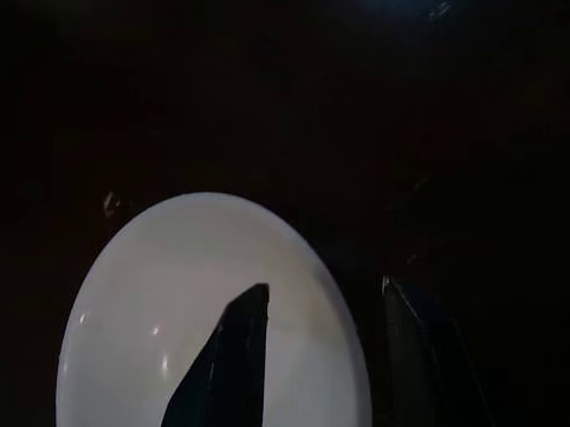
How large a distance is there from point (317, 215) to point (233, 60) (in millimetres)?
82

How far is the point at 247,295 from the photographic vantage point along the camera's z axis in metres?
0.099

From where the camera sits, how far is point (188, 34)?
0.228 meters

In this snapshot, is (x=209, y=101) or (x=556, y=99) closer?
(x=556, y=99)

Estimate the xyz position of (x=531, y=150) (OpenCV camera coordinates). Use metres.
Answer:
(0.071, -0.018, 0.139)

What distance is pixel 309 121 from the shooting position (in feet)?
0.597

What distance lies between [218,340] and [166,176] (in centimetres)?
15.0

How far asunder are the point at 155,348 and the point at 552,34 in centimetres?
17.5

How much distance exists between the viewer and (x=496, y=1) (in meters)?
0.152

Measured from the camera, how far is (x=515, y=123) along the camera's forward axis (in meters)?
0.143

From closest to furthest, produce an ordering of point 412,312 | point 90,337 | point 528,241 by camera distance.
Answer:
point 412,312 < point 528,241 < point 90,337

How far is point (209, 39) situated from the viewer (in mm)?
219

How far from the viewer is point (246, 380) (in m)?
0.074

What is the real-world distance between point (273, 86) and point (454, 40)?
0.229ft

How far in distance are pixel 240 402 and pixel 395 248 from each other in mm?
97

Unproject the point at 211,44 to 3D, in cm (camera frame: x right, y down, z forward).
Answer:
(-3.3, -7.5, 21.8)

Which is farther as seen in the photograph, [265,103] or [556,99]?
[265,103]

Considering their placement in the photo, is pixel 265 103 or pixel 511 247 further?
pixel 265 103

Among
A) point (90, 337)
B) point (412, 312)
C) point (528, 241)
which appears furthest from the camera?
point (90, 337)

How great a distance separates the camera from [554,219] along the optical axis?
133 millimetres

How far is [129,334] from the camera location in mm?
193

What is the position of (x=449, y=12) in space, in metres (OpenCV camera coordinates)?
(0.054, -0.065, 0.160)

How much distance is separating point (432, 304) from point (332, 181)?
3.53 inches
